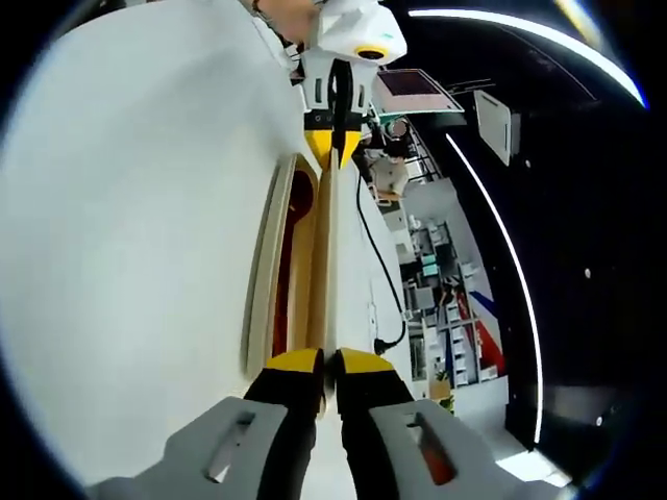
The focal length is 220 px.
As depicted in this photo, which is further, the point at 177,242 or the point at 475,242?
the point at 475,242

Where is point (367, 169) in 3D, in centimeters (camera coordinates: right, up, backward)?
(38.7, 85.4, -221.7)

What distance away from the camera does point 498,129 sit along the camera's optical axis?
1.895 m

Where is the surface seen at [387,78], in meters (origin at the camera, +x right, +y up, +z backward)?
(0.184, 0.560, -0.543)

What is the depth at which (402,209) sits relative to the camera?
3.290m

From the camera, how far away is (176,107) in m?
0.106

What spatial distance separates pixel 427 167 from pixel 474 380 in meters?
5.207

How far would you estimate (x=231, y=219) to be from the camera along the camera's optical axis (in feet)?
0.493

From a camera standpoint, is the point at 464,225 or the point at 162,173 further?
the point at 464,225

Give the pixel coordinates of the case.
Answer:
[279, 259]

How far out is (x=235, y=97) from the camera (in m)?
0.173

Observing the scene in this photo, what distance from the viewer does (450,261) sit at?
3.825 metres

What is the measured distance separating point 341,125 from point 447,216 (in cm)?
532.5

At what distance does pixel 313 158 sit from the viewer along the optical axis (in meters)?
0.333

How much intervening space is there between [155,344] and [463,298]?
4.998 m

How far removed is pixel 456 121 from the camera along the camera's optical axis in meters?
1.297

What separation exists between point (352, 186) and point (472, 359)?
15.557 ft

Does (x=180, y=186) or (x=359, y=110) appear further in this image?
(x=359, y=110)

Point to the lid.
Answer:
(326,259)
